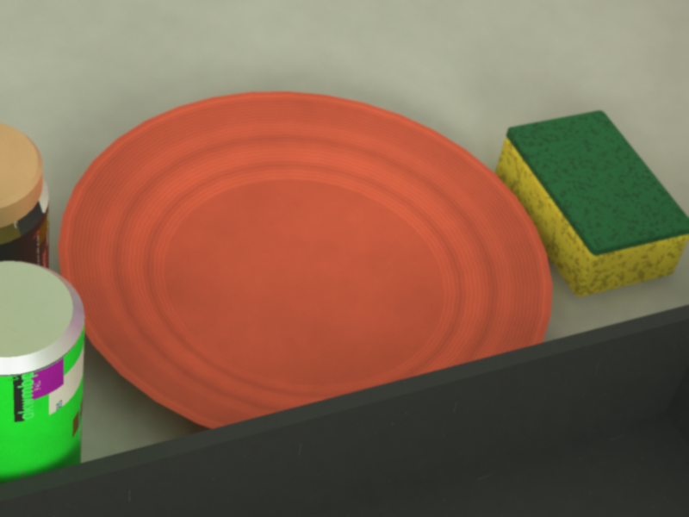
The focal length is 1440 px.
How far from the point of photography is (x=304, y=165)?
0.77 metres

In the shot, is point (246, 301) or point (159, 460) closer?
point (159, 460)

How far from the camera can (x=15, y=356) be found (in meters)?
0.49

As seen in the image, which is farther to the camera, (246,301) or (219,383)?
(246,301)

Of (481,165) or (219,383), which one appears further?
(481,165)

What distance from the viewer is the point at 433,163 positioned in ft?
2.52

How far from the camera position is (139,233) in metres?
0.71

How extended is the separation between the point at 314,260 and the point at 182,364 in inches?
4.00

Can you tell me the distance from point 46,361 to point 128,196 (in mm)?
238

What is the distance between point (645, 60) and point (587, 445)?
0.31m

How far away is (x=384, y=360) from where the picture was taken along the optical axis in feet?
2.25

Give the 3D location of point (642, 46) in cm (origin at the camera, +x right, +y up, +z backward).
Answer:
(18.6, 13.2, -90.0)

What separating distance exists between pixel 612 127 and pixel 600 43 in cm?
13.4

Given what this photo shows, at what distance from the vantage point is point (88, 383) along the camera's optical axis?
0.66m

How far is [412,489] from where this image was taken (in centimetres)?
63.6

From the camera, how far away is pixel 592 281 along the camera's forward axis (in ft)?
2.40

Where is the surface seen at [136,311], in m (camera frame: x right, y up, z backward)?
(-0.097, -0.025, -0.674)
